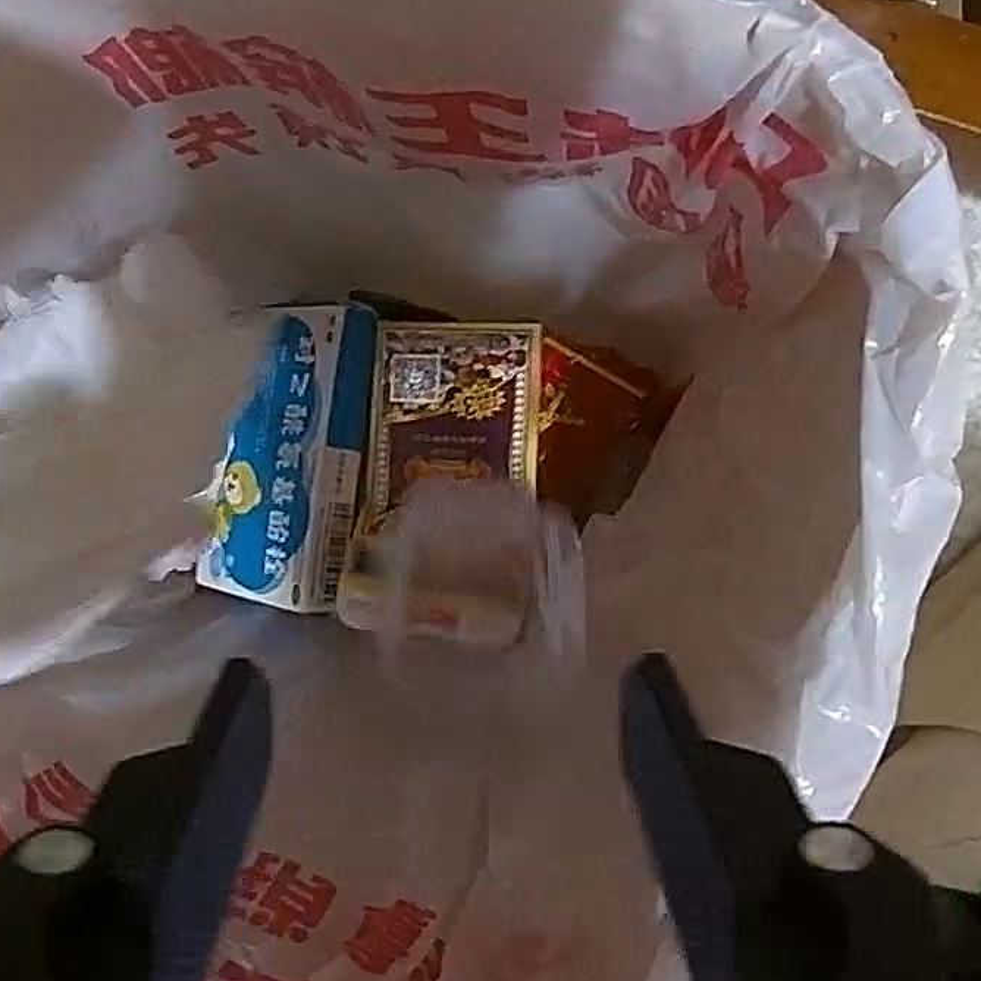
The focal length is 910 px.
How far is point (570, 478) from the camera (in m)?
0.324
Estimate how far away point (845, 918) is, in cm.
6.3
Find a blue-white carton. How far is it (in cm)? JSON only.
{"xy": [287, 457], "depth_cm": 31.8}
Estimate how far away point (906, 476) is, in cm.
12.9
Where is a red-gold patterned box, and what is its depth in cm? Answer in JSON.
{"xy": [455, 413], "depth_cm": 31.3}
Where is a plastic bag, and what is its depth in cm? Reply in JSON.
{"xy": [397, 134], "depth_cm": 20.0}
